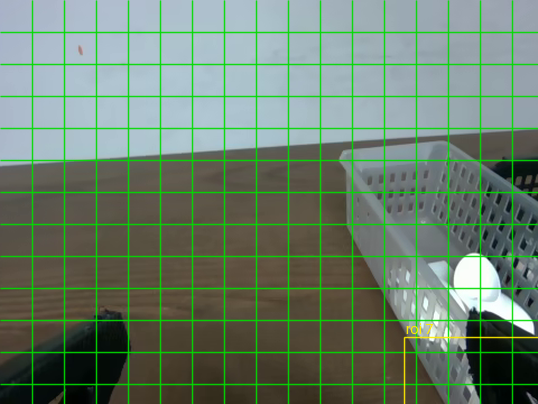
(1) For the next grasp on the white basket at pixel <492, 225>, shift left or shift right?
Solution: right
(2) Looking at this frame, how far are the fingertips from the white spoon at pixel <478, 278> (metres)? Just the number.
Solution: 0.258
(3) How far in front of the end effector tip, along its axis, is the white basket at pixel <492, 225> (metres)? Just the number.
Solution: 0.218
